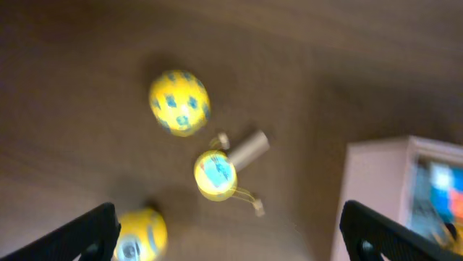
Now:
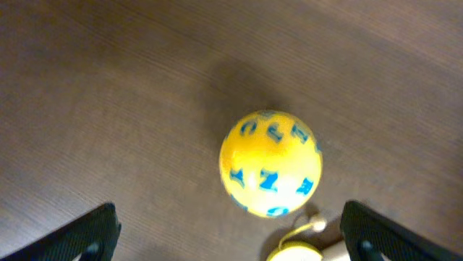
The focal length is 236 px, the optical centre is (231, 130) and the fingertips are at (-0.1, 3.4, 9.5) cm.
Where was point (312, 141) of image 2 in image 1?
[195, 81]
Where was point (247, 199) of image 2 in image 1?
[164, 115]
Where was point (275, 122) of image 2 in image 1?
[172, 73]
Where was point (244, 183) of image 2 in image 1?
[161, 107]
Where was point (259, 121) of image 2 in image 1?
[164, 74]
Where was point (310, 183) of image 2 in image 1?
[195, 100]
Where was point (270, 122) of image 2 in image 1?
[170, 74]
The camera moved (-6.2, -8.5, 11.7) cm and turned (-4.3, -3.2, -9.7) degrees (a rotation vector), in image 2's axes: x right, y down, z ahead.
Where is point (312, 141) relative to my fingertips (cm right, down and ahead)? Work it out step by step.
Match in image 1: (195, 81)
Lens distortion: small
Without the rotation = (195, 81) rotated by (4.3, 3.2, 9.7) degrees = (218, 58)
Shift in x = 218 - 312 = -94 px
Pixels from centre = 218 - 231 = -13 px
Depth = (focal length * move right - pixels from centre * move ahead) / shift = (236 * (-6.2) - (-13) * 11.7) / (-94) = (-1463.2 - (-152.1)) / (-94) = -1311.1 / (-94) = 13.9 cm
Right of the camera = (x - centre x) * depth / focal length = (312 - 231) * 13.9 / 236 = 4.8 cm
Down from the camera = (y - centre y) * depth / focal length = (141 - 130) * 13.9 / 236 = 0.6 cm
From the fingertips = (right, down, depth) - fingertips = (4.8, 0.6, 13.9) - (-0.1, 3.4, 9.5) = (4.9, -2.8, 4.4) cm
Between the fingers? no
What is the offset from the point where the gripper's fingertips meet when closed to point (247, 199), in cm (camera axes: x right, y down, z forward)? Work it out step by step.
Match in image 1: (164, 115)
Lens distortion: small
Without the rotation = (164, 115) rotated by (4.3, 3.2, 9.7) degrees = (182, 88)
Shift in y = 88 - 199 = -111 px
Pixels from centre = 88 - 130 = -42 px
Depth = (focal length * move down - pixels from centre * move ahead) / shift = (236 * (-8.5) - (-42) * 11.7) / (-111) = (-2006 - (-491.4)) / (-111) = -1514.6 / (-111) = 13.6 cm
Right of the camera = (x - centre x) * depth / focal length = (247 - 231) * 13.6 / 236 = 0.9 cm
Down from the camera = (y - centre y) * depth / focal length = (199 - 130) * 13.6 / 236 = 4.0 cm
From the fingertips = (right, down, depth) - fingertips = (0.9, 4.0, 13.6) - (-0.1, 3.4, 9.5) = (1.0, 0.6, 4.1) cm
Between the fingers? no
